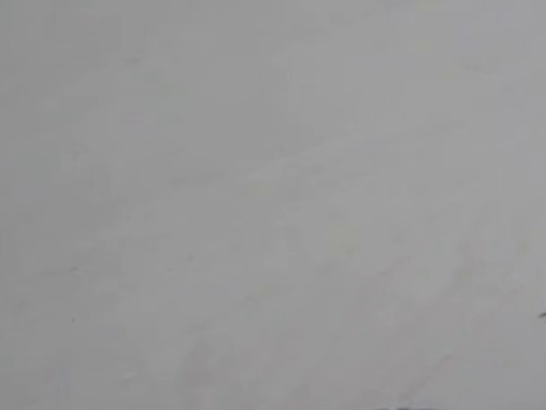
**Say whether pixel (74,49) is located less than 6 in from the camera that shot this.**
No

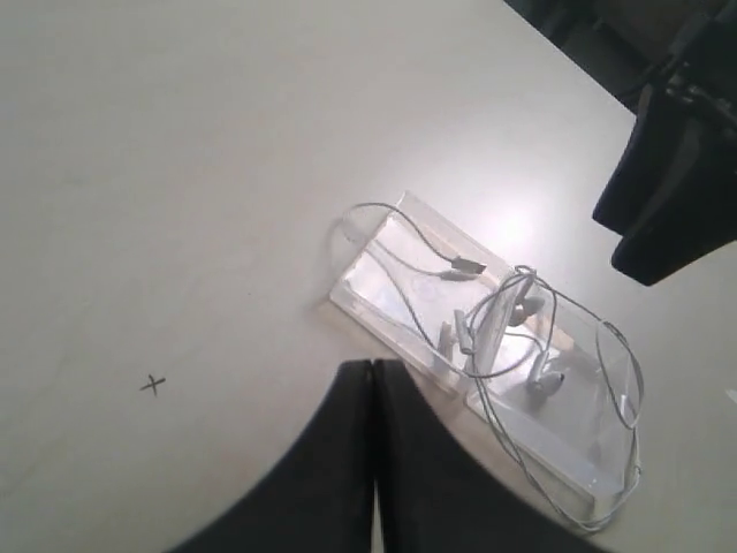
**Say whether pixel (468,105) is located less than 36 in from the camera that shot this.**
Yes

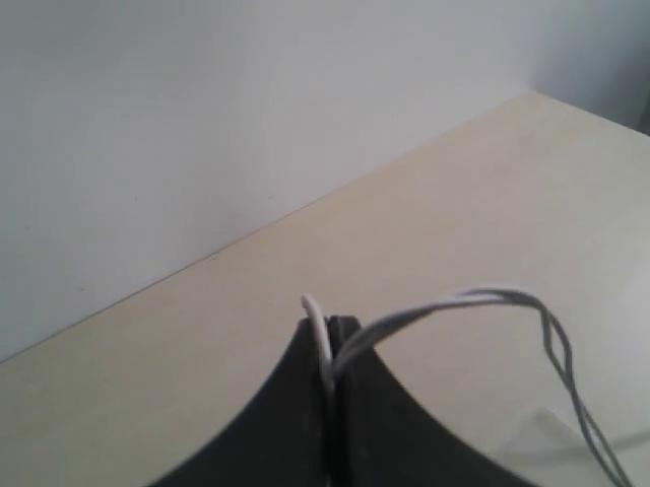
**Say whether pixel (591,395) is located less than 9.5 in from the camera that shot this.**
No

